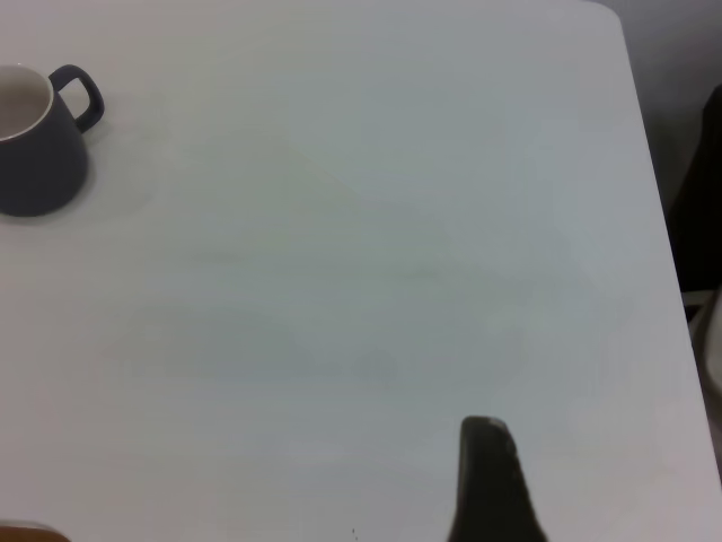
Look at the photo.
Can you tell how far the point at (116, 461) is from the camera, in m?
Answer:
0.449 m or so.
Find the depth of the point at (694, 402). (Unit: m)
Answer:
That's 0.486 m.
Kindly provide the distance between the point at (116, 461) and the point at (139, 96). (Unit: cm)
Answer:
Around 32.1 cm, point to point.
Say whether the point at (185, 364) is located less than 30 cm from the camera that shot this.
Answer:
No.
